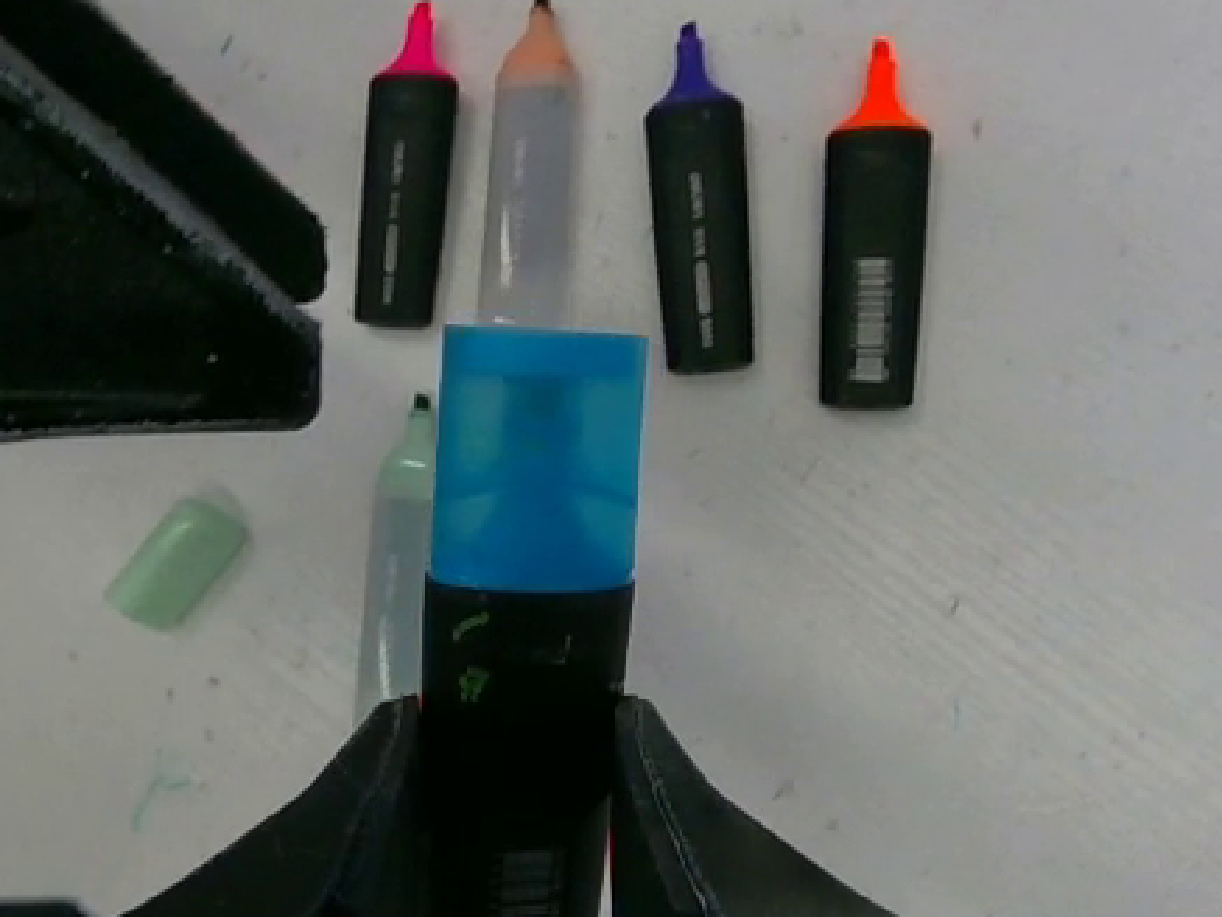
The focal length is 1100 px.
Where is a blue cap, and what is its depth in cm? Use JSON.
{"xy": [543, 406], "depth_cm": 13.3}
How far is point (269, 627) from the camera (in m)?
0.333
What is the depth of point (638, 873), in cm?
9.8
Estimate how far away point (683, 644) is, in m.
0.302
